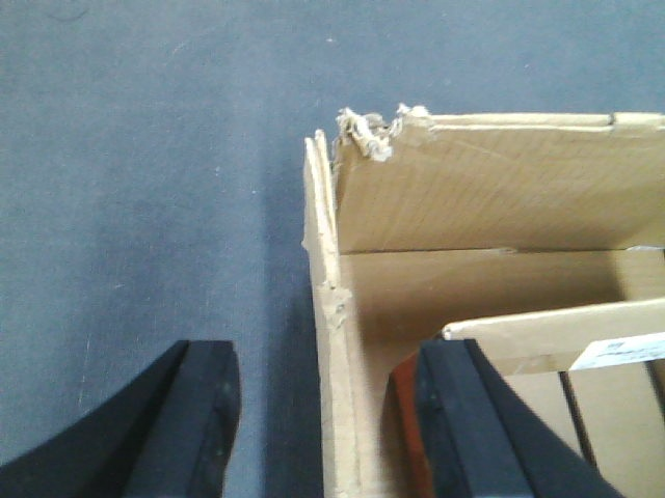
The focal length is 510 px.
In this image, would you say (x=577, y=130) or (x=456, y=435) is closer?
(x=456, y=435)

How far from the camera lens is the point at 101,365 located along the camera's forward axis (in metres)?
0.367

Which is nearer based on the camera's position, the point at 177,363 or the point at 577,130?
the point at 177,363

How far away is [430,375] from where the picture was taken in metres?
0.091

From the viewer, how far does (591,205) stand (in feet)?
1.198

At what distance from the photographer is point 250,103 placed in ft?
1.601

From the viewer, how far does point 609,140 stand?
0.292 metres

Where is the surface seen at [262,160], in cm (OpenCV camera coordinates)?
(-5.1, -5.9, 46.0)

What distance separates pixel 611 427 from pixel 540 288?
0.110m

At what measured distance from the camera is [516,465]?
0.070 m

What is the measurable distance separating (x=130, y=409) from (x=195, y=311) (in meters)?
0.321

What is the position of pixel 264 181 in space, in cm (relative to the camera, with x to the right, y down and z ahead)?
(-4.8, -3.9, 45.1)

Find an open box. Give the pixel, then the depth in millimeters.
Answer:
(468,187), 328 millimeters

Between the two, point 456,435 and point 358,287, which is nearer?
point 456,435

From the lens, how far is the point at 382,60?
20.87 inches

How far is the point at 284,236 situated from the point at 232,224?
45mm

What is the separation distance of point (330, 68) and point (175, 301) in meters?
0.279

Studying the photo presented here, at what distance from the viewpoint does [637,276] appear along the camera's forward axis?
422mm
